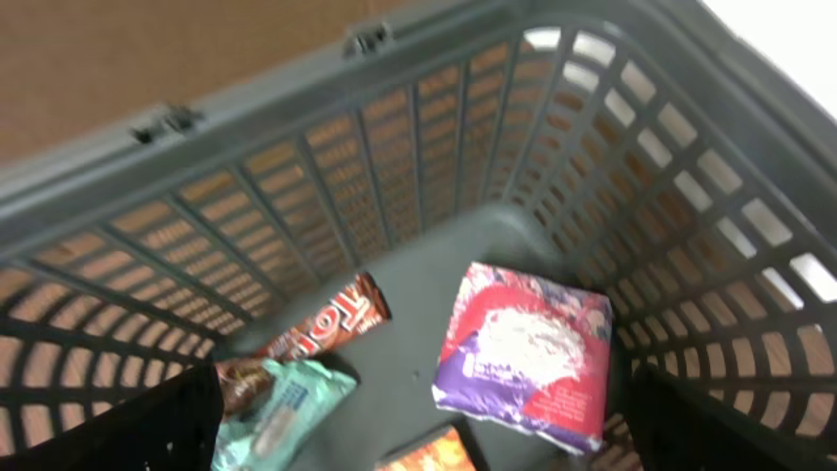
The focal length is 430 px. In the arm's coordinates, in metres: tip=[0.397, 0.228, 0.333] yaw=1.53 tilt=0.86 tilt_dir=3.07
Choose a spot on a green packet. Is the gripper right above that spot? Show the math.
Green packet: at (263, 433)
Going straight down, the gripper lands at: (408, 408)
Offset right in the image ~ -0.116 m
Offset up in the image ~ -0.021 m
Image right, in the arm's axes = (cos(yaw), sin(yaw)) = (cos(1.53), sin(1.53)) = (0.041, 0.999)
Image up, in the arm's axes = (-sin(yaw), cos(yaw)) = (-0.999, 0.041)
Move = offset right * image right + offset up * image up = -0.116 * (0.041, 0.999) + (-0.021) * (-0.999, 0.041) = (0.016, -0.117) m
New position = tip + move = (0.397, 0.228) + (0.016, -0.117) = (0.413, 0.111) m
Distance to move = sqrt(0.016**2 + (-0.117)**2) = 0.118 m
Lined up (within 0.02 m)? 0.118 >= 0.02, so no
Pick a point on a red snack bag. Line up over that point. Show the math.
Red snack bag: at (356, 309)
Going straight down, the gripper lands at: (408, 408)
Offset right in the image ~ -0.051 m
Offset up in the image ~ 0.086 m
Image right, in the arm's axes = (cos(yaw), sin(yaw)) = (cos(1.53), sin(1.53)) = (0.041, 0.999)
Image up, in the arm's axes = (-sin(yaw), cos(yaw)) = (-0.999, 0.041)
Move = offset right * image right + offset up * image up = -0.051 * (0.041, 0.999) + 0.086 * (-0.999, 0.041) = (-0.088, -0.047) m
New position = tip + move = (0.397, 0.228) + (-0.088, -0.047) = (0.309, 0.181) m
Distance to move = sqrt((-0.088)**2 + (-0.047)**2) = 0.100 m
Already lined up (within 0.02 m)? 0.100 >= 0.02, so no
